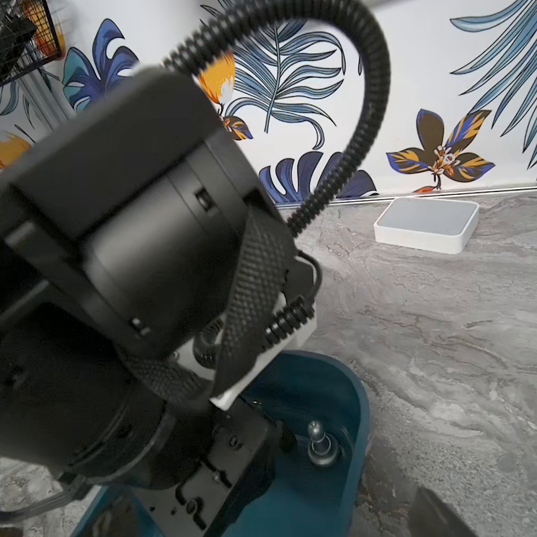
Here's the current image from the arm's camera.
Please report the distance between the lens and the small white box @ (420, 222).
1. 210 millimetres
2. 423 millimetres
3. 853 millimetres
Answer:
2
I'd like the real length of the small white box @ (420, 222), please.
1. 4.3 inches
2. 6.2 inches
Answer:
1
